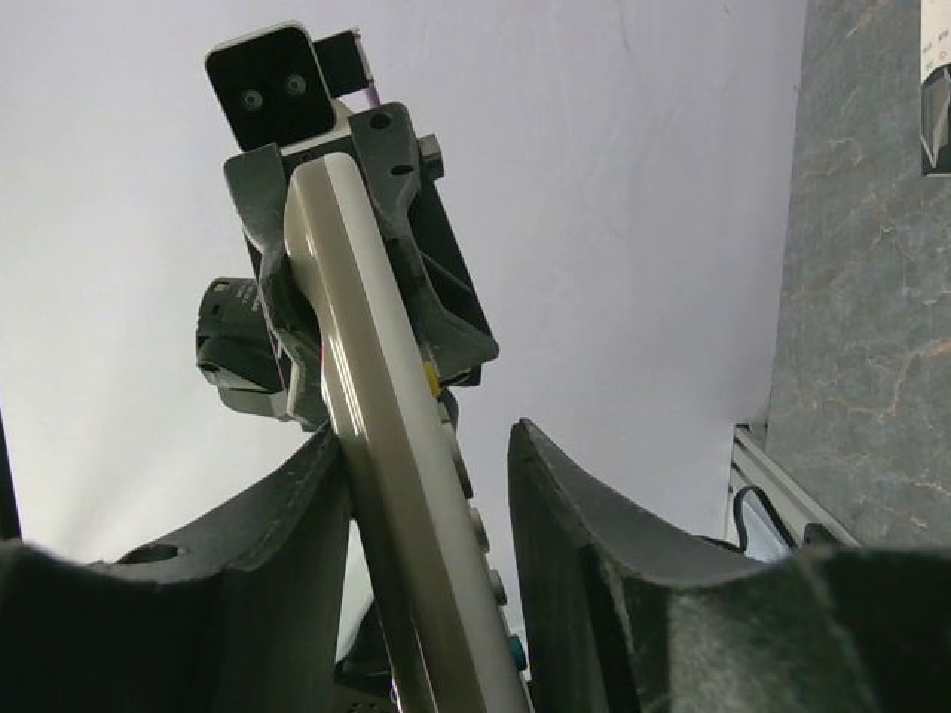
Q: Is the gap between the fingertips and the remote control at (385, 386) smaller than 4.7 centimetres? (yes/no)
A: Yes
